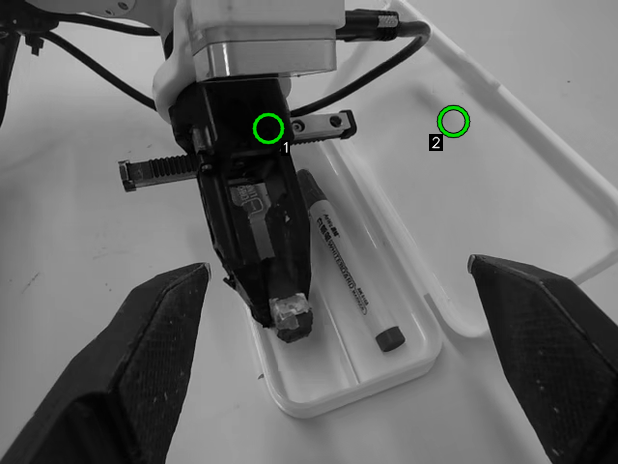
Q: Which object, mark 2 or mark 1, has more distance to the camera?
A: Mark 2.
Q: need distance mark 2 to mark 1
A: 10.8cm.
